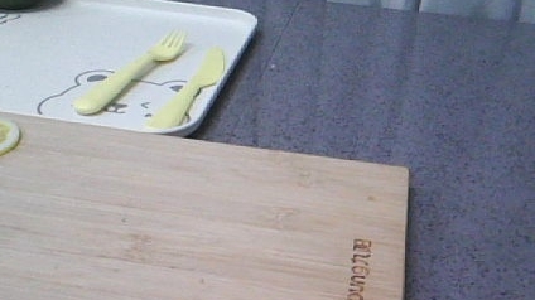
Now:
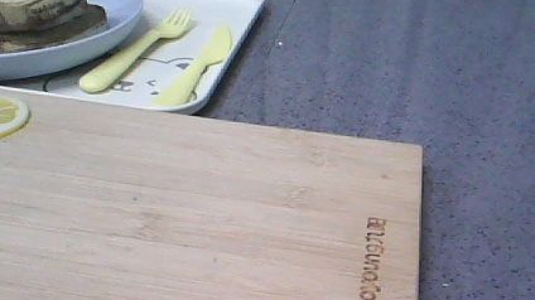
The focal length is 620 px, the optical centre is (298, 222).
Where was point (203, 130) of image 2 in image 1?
[193, 152]
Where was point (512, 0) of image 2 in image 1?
[501, 24]
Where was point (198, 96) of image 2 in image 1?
[191, 118]
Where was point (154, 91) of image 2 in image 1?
[148, 113]
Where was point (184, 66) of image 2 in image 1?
[178, 88]
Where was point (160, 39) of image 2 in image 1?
[154, 62]
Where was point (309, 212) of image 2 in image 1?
[298, 234]
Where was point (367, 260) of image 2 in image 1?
[353, 281]
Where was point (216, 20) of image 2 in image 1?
[209, 43]
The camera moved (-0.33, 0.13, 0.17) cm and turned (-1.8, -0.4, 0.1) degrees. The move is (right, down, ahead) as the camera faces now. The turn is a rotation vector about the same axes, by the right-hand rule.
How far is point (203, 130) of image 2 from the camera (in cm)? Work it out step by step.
Match in image 1: (193, 152)
Lens distortion: small
With the camera's turn undone = (193, 152) rotated by (1.8, 0.4, -0.1) degrees = (197, 132)
Parallax in x = 197 - 203 = -6 px, too small to triangulate
Depth by eye ~ 40.5 cm
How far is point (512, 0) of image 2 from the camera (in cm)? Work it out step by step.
Match in image 1: (501, 24)
Lens distortion: small
With the camera's turn undone = (501, 24) rotated by (1.8, 0.4, -0.1) degrees = (508, 1)
Parallax in x = 508 - 512 = -4 px, too small to triangulate
Depth by eye ~ 68.9 cm
